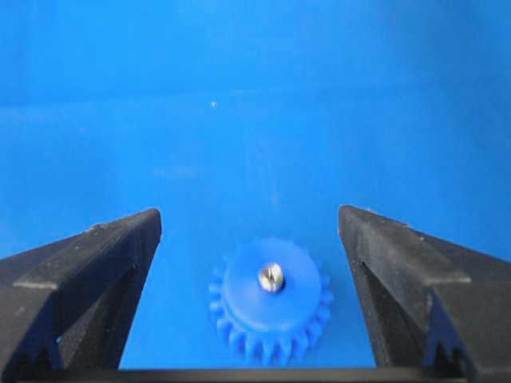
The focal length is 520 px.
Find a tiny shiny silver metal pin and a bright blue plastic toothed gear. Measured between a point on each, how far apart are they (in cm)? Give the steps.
Tiny shiny silver metal pin: pixel (271, 276), depth ≈ 24.9 cm
Bright blue plastic toothed gear: pixel (271, 300), depth ≈ 24.8 cm
Gap in the image plane ≈ 1.1 cm
Depth gap = 24.9 - 24.8 = 0.1 cm
Distance = sqrt(gap in the image plane^2 + depth gap^2) = sqrt(1.1^2 + 0.1^2) = 1.1 cm
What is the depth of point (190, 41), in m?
0.40
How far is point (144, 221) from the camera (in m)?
0.14
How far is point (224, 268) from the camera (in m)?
0.26
